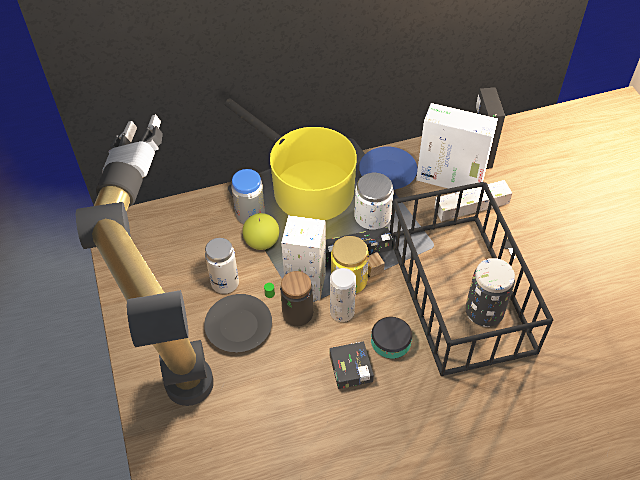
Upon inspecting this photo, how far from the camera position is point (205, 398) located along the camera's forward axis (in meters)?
1.600

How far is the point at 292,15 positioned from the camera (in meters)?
2.001

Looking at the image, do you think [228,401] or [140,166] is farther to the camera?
[228,401]

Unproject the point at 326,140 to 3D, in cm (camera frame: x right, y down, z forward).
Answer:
(1.6, -24.0, 192.4)

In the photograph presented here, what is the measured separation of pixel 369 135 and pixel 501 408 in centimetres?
109.5

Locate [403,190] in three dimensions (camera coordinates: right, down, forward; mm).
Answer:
(202, -120, 1930)

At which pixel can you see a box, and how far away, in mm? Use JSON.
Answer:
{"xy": [454, 147], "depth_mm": 1818}

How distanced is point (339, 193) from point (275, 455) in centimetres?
60.8

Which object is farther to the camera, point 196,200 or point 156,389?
point 196,200

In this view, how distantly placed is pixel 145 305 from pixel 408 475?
2.078 ft

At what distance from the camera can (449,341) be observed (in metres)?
1.525

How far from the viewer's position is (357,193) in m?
1.798

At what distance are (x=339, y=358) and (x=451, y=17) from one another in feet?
3.461

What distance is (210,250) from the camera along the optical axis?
5.453 feet

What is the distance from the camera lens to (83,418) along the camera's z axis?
2485mm

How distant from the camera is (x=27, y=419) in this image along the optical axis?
97.81 inches

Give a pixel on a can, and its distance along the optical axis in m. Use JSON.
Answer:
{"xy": [342, 294], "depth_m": 1.619}

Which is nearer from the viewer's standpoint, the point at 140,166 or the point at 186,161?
the point at 140,166

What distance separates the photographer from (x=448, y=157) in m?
1.850
